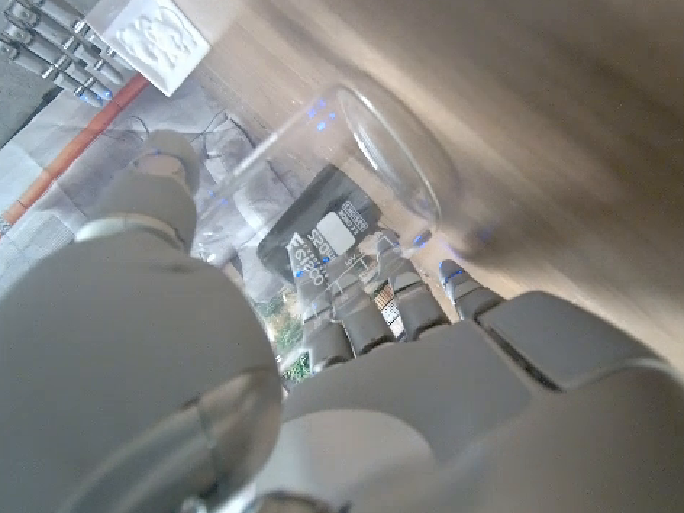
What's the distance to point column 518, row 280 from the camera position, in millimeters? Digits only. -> 150
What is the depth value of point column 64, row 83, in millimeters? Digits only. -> 438
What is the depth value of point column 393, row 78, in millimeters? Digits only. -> 94
